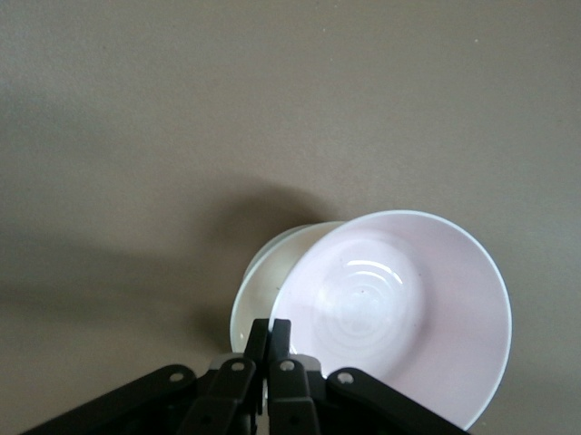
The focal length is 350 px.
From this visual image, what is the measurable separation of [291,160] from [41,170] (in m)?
0.138

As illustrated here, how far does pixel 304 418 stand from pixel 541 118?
0.948 feet

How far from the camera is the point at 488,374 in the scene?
0.167m

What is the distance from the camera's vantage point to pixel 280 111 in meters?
0.214

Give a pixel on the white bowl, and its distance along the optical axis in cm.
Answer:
(259, 290), 20.3 cm

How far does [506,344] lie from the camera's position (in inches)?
6.46

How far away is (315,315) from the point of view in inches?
7.52

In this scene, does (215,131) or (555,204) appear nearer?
(215,131)

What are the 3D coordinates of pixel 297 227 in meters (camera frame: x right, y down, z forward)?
(0.003, 0.004, 0.226)

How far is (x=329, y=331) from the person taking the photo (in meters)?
0.194

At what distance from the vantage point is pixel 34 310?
7.72 inches

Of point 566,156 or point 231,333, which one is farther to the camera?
point 566,156

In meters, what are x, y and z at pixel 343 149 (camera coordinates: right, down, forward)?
(0.033, -0.046, 0.228)

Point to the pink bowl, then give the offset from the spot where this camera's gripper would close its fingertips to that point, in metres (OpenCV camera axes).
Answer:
(399,313), offset (0.070, -0.011, 0.032)

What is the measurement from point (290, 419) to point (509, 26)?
288mm

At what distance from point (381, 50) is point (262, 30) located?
77 mm

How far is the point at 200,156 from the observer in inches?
8.10

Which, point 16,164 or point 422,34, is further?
point 422,34

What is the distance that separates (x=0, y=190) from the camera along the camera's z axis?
7.17 inches
